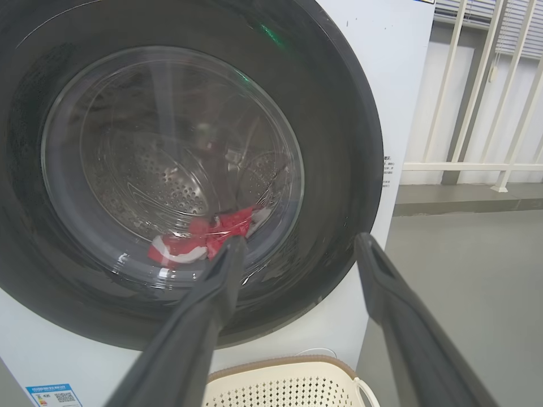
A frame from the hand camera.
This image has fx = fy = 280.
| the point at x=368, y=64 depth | 32.7 cm |
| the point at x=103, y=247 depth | 39.8 cm |
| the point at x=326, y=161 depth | 33.9 cm |
